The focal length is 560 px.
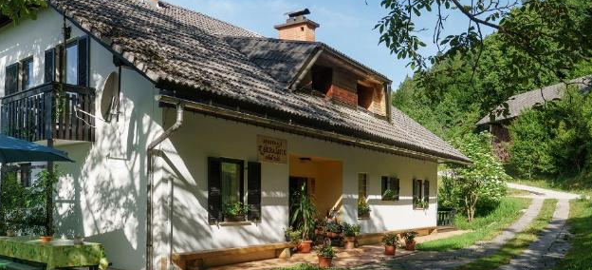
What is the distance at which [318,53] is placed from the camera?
15230 mm

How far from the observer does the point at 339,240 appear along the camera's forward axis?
14.7 metres

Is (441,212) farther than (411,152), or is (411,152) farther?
(441,212)

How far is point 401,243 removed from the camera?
1607 centimetres

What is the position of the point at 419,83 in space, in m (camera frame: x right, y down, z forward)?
(1.39, -0.59, 6.63)

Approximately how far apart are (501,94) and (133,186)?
6.79 meters

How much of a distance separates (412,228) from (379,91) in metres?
4.96

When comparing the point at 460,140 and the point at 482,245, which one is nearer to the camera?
the point at 482,245

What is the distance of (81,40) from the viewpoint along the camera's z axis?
11.7 metres

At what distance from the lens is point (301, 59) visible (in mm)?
14937

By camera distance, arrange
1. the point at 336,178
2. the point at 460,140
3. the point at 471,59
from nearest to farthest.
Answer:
the point at 471,59 < the point at 336,178 < the point at 460,140

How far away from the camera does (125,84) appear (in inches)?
423

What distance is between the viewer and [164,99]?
8.99 m

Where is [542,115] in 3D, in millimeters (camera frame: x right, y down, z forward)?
(2435, -195, 5982)

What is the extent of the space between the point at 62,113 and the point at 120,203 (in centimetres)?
210

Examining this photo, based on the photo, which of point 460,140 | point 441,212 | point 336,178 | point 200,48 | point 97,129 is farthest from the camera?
point 460,140

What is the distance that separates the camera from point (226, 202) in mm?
11341

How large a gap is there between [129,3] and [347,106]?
6.88 meters

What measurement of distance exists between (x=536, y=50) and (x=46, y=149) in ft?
24.9

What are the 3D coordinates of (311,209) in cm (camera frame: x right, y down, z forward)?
(36, 182, 1390)

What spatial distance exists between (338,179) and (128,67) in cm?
741

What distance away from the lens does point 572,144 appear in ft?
122

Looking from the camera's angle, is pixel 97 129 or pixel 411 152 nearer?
pixel 97 129
